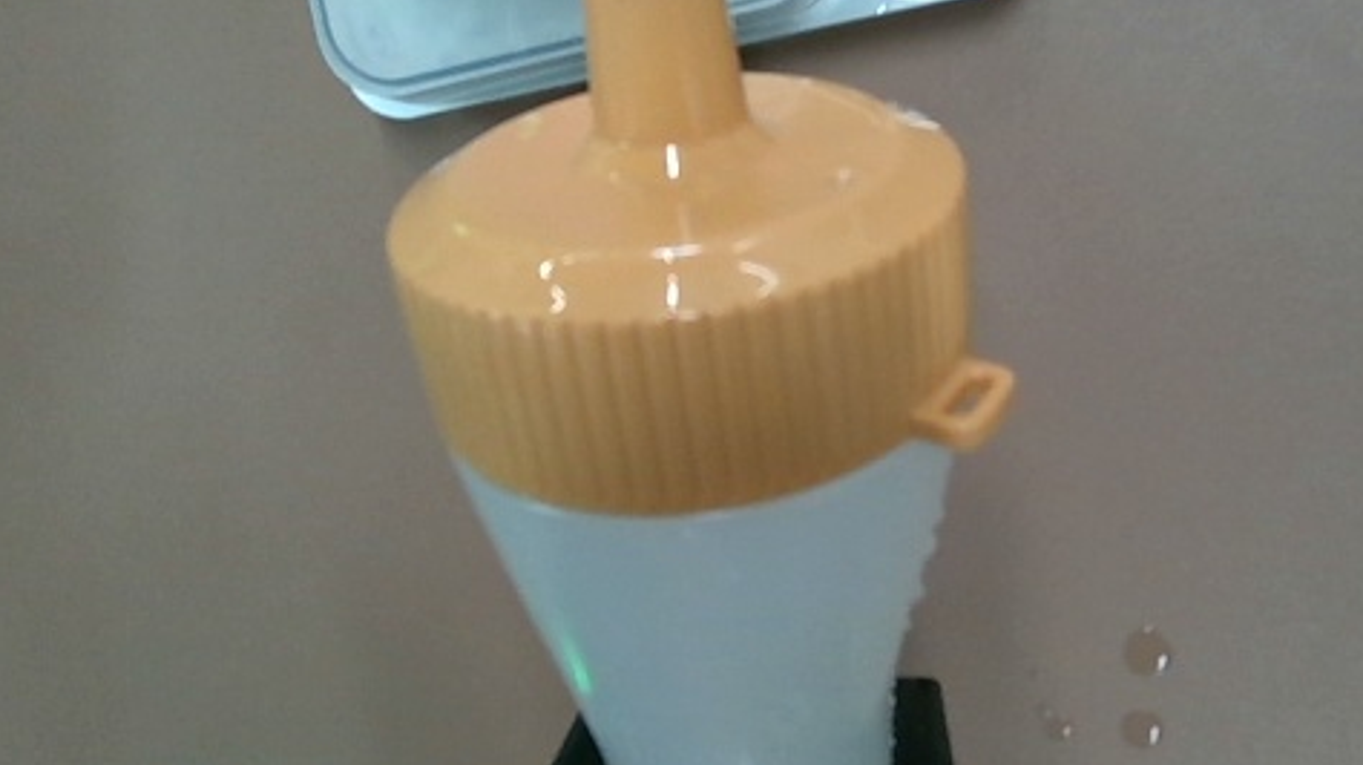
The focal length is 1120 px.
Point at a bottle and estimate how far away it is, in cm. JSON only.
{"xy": [682, 286], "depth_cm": 8.2}
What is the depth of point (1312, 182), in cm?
29.6
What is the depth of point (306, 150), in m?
0.350
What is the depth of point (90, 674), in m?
0.394
